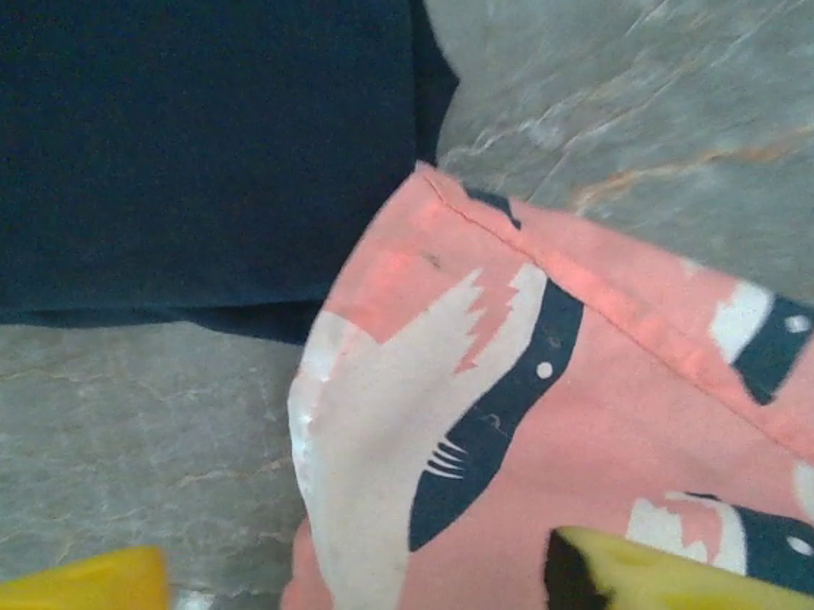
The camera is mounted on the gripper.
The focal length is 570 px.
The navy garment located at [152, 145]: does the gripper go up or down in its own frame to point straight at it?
Up
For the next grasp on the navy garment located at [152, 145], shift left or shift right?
left
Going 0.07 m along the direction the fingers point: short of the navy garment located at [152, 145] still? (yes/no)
Yes
